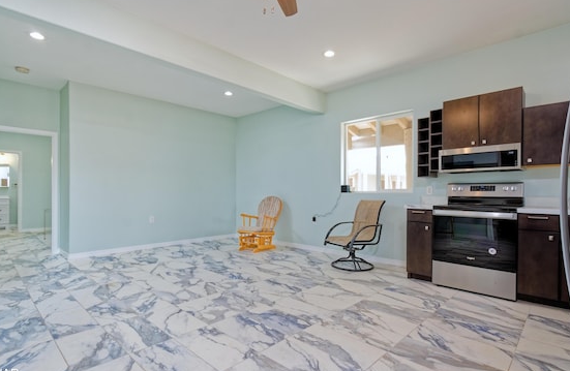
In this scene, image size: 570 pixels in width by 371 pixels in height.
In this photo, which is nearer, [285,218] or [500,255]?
[500,255]

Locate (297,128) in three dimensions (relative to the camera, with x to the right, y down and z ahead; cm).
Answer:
(23, -107, 573)

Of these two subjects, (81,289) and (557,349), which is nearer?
(557,349)

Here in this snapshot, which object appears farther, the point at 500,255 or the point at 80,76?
the point at 80,76

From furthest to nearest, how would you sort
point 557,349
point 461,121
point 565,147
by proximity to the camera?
point 461,121 → point 557,349 → point 565,147

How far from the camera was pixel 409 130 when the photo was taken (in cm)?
446

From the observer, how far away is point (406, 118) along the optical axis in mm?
4476

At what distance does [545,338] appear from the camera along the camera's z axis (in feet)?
7.64

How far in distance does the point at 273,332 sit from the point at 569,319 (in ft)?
8.11

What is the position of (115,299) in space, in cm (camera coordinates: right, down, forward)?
(-168, 112, 302)

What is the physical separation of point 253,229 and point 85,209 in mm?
2694

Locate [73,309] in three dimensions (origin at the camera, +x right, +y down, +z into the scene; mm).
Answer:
(-1905, 1117, 2751)

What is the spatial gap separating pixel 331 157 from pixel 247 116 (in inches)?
96.8

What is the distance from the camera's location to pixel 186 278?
3706mm

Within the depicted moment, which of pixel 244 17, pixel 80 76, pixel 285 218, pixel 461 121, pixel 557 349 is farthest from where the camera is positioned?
pixel 285 218

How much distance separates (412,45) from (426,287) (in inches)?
109

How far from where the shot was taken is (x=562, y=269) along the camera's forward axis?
281cm

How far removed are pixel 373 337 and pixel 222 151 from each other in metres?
5.26

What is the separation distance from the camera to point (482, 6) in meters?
2.82

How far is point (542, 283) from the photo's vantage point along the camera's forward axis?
290 cm

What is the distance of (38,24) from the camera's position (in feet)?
7.97

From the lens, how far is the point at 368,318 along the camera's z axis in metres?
2.63

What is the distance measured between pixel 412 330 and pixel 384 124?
315 centimetres
